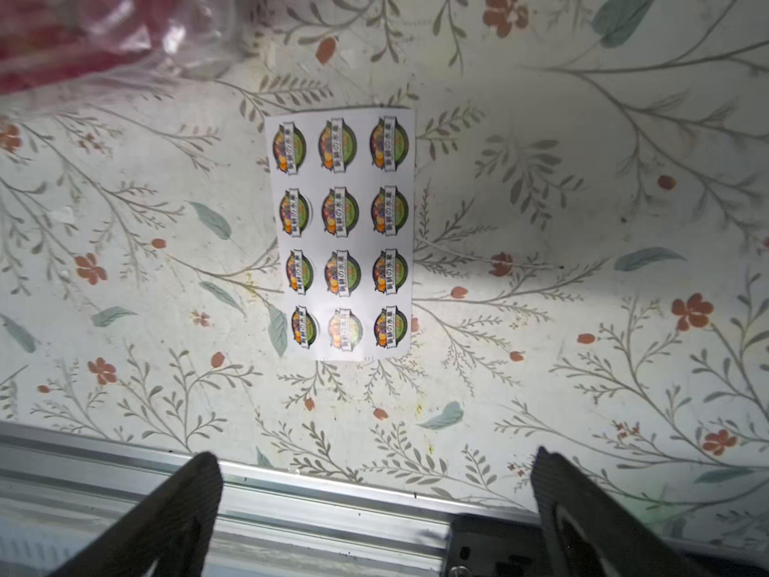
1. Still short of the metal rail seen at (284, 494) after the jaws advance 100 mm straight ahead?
No.
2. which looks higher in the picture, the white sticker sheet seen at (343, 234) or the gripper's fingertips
In the picture, the white sticker sheet seen at (343, 234) appears higher than the gripper's fingertips.
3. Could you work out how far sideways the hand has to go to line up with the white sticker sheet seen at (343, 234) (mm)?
Around 22 mm left.
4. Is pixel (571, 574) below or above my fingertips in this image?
Pixel (571, 574) appears below the fingertips in the image.
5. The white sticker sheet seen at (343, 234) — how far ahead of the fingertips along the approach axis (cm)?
Roughly 10.2 cm ahead of the tips.
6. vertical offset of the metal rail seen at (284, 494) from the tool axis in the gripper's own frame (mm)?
Shift 130 mm down.
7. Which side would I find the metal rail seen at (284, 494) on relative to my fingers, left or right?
That's left.
